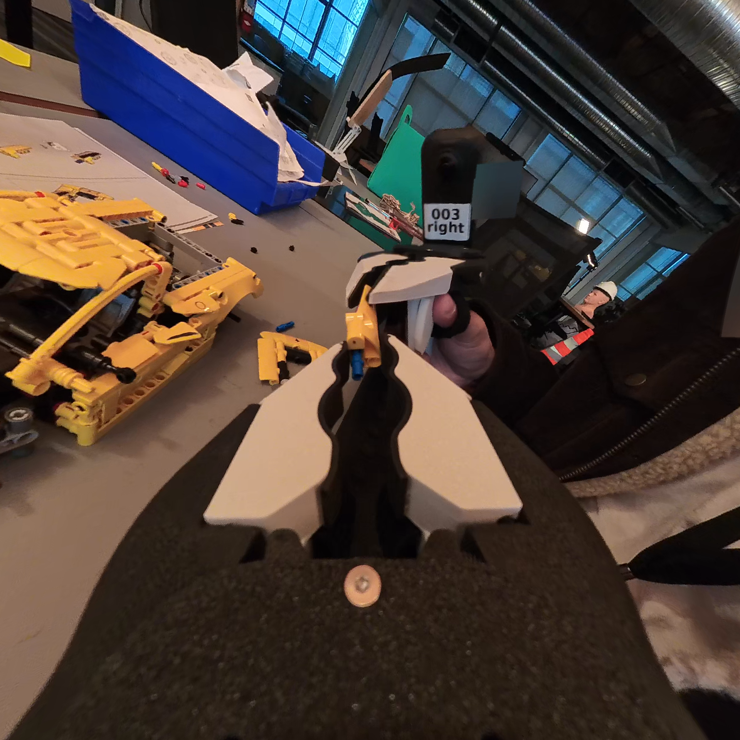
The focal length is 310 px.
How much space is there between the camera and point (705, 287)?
22.5 cm

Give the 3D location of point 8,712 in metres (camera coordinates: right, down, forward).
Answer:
(-0.110, 0.104, 0.095)

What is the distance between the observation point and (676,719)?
1.60 inches

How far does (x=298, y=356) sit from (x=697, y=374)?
0.295m

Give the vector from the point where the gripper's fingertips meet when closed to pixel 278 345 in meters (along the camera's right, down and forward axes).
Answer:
(-0.080, -0.007, 0.120)

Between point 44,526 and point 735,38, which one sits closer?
point 44,526

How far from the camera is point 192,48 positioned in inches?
40.10

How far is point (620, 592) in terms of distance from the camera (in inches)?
2.07

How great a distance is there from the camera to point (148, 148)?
43.0 centimetres

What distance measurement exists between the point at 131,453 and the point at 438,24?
750.4cm

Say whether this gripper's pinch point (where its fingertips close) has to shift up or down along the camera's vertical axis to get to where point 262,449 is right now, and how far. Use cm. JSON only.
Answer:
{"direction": "down", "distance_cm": 3.5}

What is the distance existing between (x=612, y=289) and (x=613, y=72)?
285.8 centimetres

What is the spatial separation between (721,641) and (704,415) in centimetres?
12.3

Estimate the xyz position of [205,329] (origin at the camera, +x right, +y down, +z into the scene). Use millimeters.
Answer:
(-112, -27, 211)

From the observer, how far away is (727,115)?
336.7 cm

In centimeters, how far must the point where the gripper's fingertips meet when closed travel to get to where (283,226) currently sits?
42.5

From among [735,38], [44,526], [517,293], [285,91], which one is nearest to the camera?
[44,526]

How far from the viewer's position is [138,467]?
0.158 metres

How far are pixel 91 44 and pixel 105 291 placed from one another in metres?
0.488

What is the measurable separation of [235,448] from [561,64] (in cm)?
620.6

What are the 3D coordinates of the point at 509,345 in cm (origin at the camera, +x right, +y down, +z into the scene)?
(14.5, -2.5, 32.3)

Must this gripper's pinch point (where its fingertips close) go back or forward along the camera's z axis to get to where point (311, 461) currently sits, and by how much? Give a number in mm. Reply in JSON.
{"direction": "back", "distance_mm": 77}

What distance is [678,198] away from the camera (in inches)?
182.40

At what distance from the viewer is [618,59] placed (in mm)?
3665

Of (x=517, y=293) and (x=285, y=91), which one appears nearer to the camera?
(x=517, y=293)

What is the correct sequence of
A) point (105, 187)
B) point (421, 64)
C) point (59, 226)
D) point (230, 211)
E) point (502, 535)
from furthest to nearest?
point (421, 64), point (230, 211), point (105, 187), point (59, 226), point (502, 535)

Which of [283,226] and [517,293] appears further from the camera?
[517,293]
